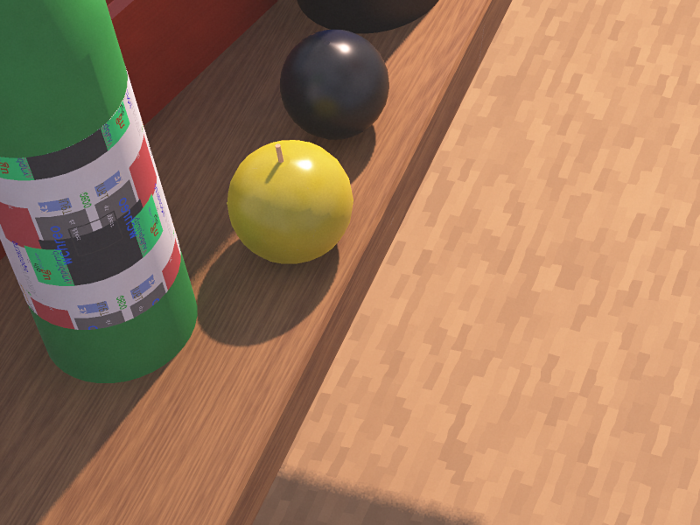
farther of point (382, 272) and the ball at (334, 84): point (382, 272)
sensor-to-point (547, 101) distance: 187 cm
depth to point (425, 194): 180 cm
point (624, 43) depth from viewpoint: 192 cm
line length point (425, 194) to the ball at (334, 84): 96 cm
